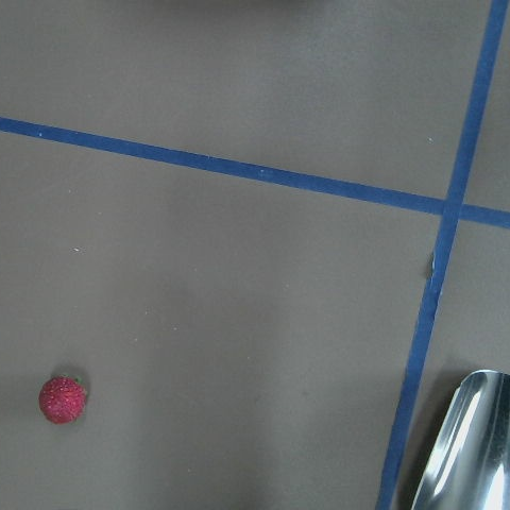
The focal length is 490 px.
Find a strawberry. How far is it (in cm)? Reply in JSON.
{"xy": [62, 395], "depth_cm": 33.7}
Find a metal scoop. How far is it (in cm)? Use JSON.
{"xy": [477, 468], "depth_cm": 30.3}
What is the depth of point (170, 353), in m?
0.35
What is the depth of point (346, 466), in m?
0.33
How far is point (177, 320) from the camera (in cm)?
34.8
